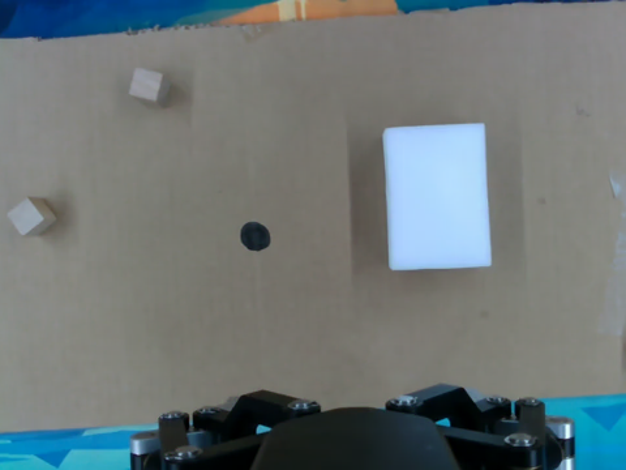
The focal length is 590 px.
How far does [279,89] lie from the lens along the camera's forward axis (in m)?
0.445

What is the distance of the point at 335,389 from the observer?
443 mm

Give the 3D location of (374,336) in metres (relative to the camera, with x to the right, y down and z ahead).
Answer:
(0.047, 0.076, 0.441)

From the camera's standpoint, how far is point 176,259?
0.450 metres

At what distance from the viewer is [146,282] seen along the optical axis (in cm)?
45.1

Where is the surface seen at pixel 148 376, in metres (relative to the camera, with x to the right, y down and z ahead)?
(-0.123, 0.106, 0.452)

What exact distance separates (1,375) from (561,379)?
420mm

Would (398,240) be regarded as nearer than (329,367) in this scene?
Yes

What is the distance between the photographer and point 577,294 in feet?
1.416

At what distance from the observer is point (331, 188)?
17.43 inches

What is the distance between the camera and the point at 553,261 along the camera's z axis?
433 millimetres

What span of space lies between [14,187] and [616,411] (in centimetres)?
48.3

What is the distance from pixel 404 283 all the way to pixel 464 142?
11.3 centimetres

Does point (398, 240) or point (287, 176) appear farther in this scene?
point (287, 176)

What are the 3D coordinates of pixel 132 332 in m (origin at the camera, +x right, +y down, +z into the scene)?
(-0.135, 0.073, 0.452)

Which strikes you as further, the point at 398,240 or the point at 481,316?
the point at 481,316

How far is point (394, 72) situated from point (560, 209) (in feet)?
0.530

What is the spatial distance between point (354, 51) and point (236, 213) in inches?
5.88

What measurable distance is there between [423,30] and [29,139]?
0.304 meters

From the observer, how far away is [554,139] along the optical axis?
0.432 m

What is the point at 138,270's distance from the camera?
0.452 m
